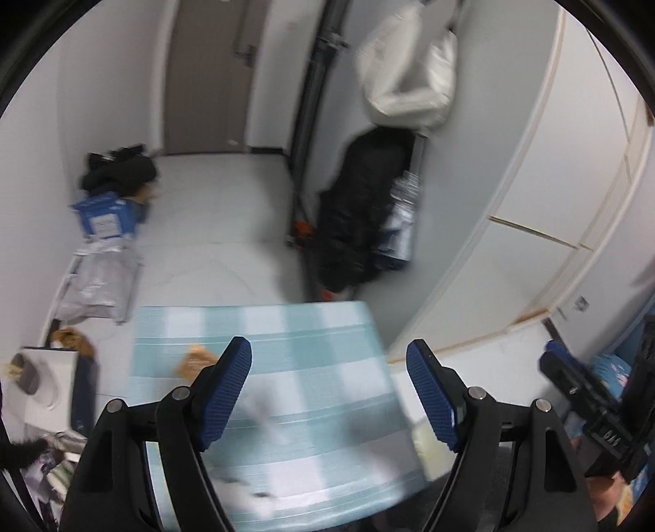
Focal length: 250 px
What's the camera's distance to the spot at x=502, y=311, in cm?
79.1 cm
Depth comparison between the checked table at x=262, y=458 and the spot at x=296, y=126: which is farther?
the spot at x=296, y=126
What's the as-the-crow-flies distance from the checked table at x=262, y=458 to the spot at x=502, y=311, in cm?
92.7 cm
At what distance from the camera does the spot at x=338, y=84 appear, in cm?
88.2 cm
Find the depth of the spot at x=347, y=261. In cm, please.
61.1 cm
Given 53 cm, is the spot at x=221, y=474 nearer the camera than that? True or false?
true
